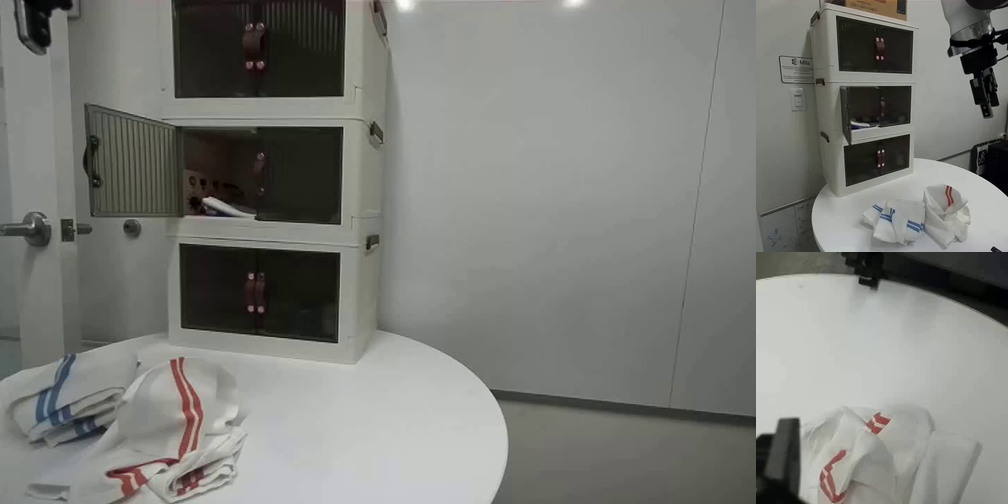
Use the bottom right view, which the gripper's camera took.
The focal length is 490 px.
Find the depth of pixel (851,366). Answer in a sentence. Pixel (851,366) sits about 25.0 in away.
camera to pixel (951,456) distance pls
Answer in a sentence. The depth is 23.3 in.
From this vantage point, how far off is pixel (791,376)? Answer in a sentence. Its depth is about 25.5 in.
How far off is pixel (859,396) from whoever took this picture? Tell me briefly. Roughly 24.9 in.
how about pixel (828,454), is it farther than 50 in from the camera
Return a boolean. False
